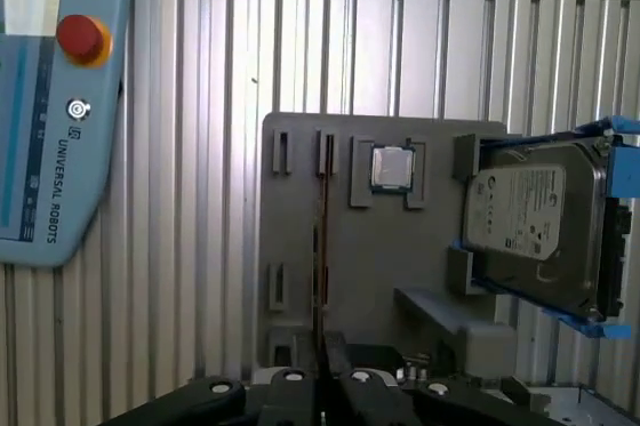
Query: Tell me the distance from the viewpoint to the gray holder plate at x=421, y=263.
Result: about 384mm
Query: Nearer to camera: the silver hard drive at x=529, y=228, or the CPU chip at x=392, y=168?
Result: the silver hard drive
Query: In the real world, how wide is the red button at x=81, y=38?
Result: about 39mm
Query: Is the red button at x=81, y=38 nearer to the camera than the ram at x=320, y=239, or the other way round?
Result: the red button
